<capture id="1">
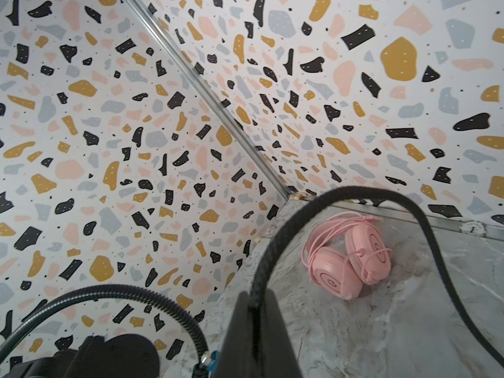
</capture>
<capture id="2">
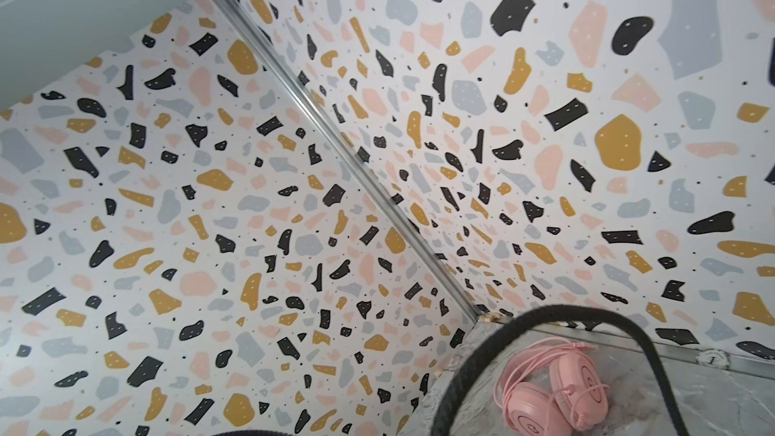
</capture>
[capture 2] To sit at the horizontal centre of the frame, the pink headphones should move left.
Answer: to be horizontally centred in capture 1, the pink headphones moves left.
